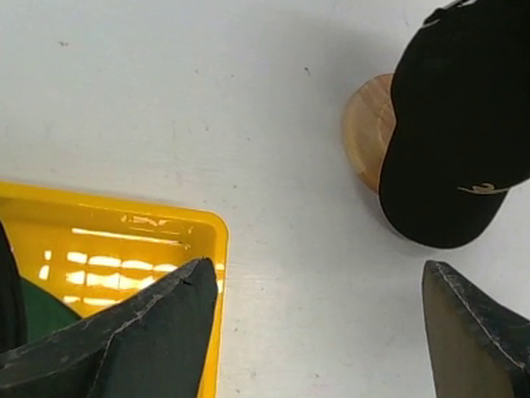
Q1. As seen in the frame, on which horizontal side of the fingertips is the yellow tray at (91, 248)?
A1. left

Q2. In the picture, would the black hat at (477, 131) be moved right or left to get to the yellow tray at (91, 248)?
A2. left

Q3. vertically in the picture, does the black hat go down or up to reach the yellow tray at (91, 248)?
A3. down

